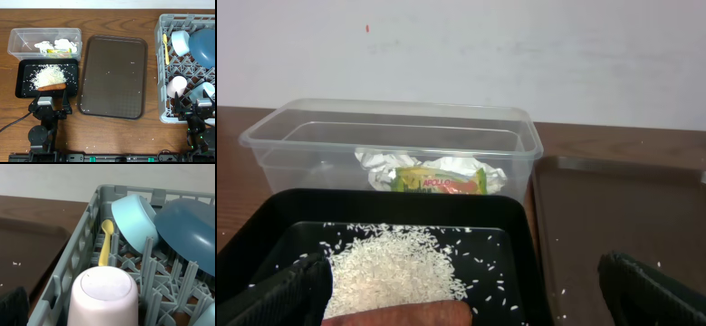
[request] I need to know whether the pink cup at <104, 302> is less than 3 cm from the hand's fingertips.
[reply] no
